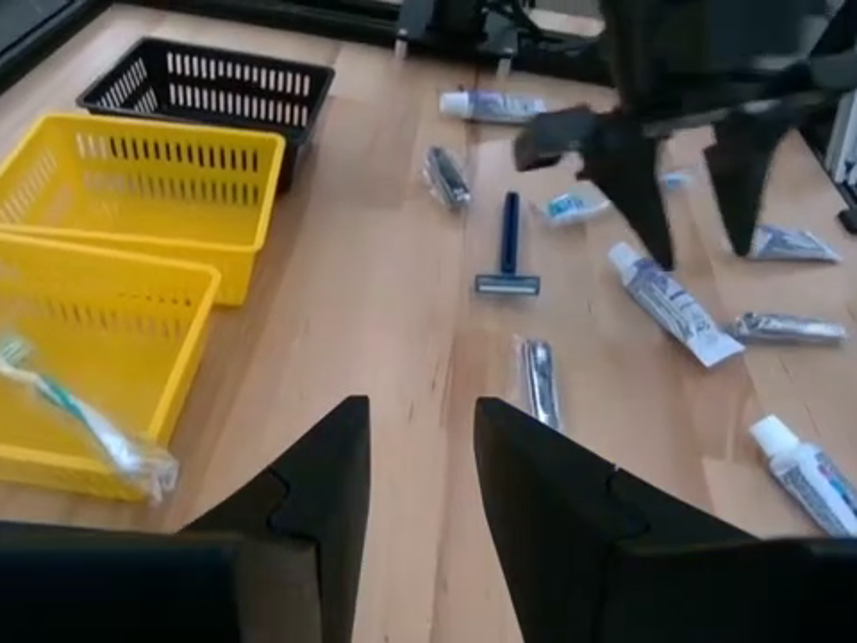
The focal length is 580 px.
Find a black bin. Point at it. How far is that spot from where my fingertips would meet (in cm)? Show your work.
Where the fingertips would meet: pixel (426, 427), depth ≈ 11.0 cm
Black bin: pixel (213, 90), depth ≈ 46.8 cm
Ahead = object depth - fingertip depth = 46.8 - 11.0 = 35.8 cm
Right of the fingertips ≈ -14.0 cm
Down from the fingertips ≈ -21.2 cm
Distance = sqrt(ahead^2 + right^2 + down^2) = sqrt(35.8^2 + (-14.0)^2 + (-21.2)^2) = 43.9 cm
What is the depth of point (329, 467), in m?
0.076
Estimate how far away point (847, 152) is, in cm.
52.5
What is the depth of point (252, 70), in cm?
45.8
